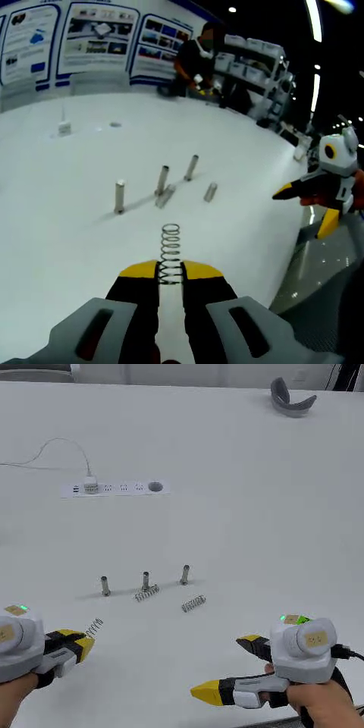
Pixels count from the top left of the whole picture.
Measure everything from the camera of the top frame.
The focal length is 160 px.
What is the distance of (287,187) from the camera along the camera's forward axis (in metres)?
0.26

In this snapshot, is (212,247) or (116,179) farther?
(116,179)

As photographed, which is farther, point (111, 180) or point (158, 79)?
point (158, 79)

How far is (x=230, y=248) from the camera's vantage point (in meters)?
0.24

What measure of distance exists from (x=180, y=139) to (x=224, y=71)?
2.50 meters

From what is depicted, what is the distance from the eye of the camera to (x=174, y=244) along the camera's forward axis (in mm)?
215

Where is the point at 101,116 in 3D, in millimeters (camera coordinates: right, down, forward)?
(-290, -247, 508)

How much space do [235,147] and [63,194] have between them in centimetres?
59.1

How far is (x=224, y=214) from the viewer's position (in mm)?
294

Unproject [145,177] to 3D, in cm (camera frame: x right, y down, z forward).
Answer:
(-7.0, -0.8, 31.0)

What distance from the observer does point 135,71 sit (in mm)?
1812

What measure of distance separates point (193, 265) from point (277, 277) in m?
0.22

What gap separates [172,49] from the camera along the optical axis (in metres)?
1.90

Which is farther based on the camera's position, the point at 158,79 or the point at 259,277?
the point at 158,79

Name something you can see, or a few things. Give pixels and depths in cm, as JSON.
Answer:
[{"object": "spring", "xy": [170, 242], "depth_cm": 21.5}]

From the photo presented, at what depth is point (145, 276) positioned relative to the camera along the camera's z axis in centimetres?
7.8

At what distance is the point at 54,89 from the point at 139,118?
66.98 inches

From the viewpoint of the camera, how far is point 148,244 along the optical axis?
20.5 centimetres
